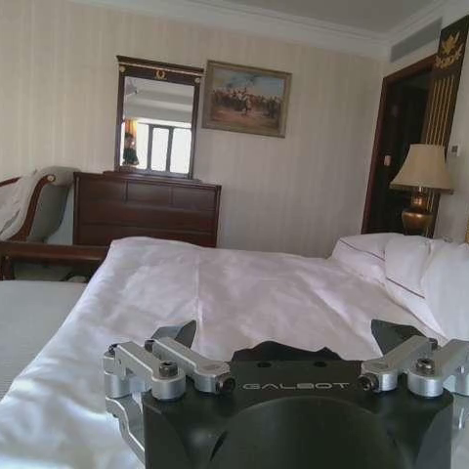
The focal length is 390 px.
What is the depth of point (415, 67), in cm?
326.5
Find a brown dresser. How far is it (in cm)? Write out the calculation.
Location: (117, 204)
Edges: (75, 208), (218, 210)
Span in pixels = sqrt((218 - 75)^2 + (210 - 208)^2) = 143 px
Physical span ≈ 112.9 cm
Distance from the camera = focal length * physical span / span in pixels = 390 * 112.9 / 143 = 307.9 cm
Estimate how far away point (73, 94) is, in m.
3.298
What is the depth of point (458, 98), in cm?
274.0
